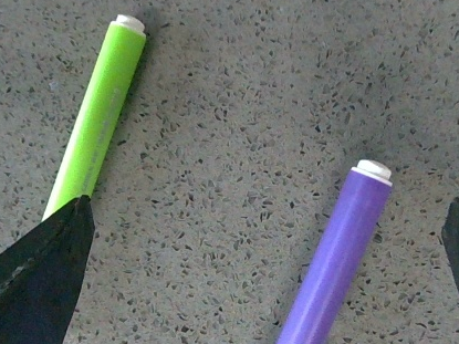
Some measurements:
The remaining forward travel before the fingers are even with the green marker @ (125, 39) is 8.7 cm.
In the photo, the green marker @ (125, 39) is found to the left of the gripper.
